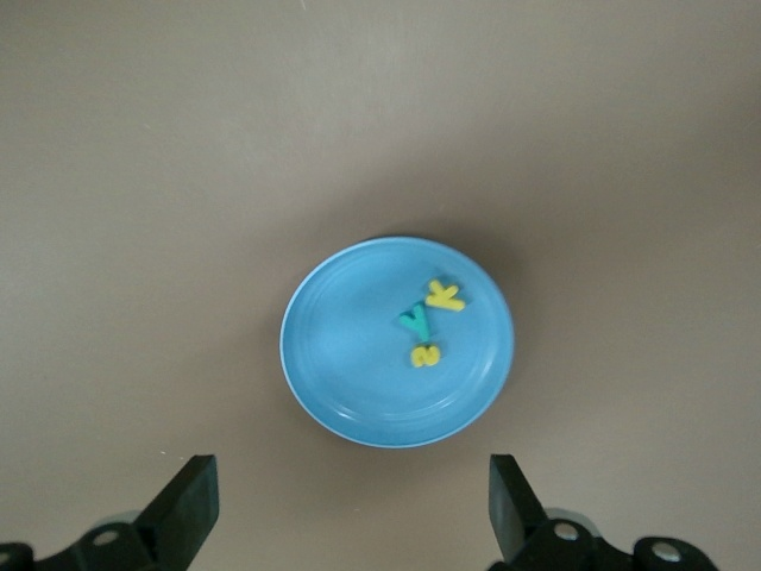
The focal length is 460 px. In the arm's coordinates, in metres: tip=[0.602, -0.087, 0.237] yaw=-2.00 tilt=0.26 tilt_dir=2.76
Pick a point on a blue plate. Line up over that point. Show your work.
Blue plate: at (347, 345)
Spot straight below the gripper: (367, 268)
Error right in the picture ≈ -0.020 m
Error up in the picture ≈ -0.071 m
Picture right, in the arm's axes = (cos(yaw), sin(yaw)) = (cos(-2.00), sin(-2.00)) = (-0.416, -0.909)
Picture up, in the arm's axes = (-sin(yaw), cos(yaw)) = (0.909, -0.416)
Move = error right × picture right + error up × picture up = -0.020 × (-0.416, -0.909) + (-0.071) × (0.909, -0.416) = (-0.056, 0.048) m
Goal = tip + move = (0.602, -0.087) + (-0.056, 0.048) = (0.546, -0.039) m
Length of the move = √((-0.056)² + 0.048²) = 0.074 m
Lined up before moving (within 0.02 m)? 0.074 ≥ 0.02, so no
